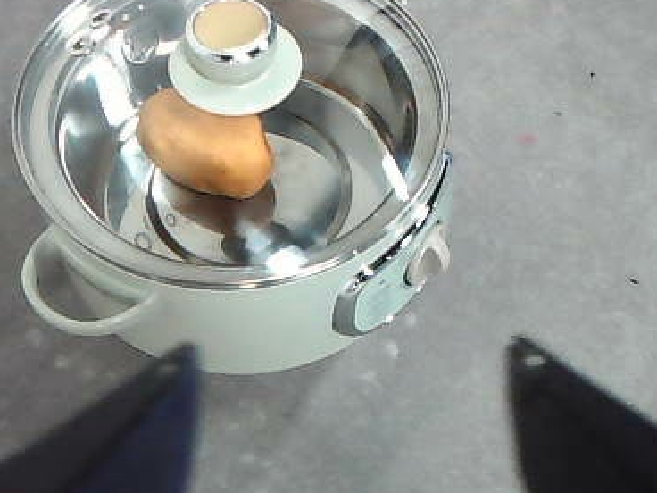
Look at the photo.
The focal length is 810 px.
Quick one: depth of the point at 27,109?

17.7 inches.

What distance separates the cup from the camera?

I don't see any cup in this image.

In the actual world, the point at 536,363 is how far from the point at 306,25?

16.7 inches.

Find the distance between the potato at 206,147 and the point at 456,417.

8.9 inches.

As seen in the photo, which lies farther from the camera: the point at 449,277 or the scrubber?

I don't see the scrubber anywhere in the frame.

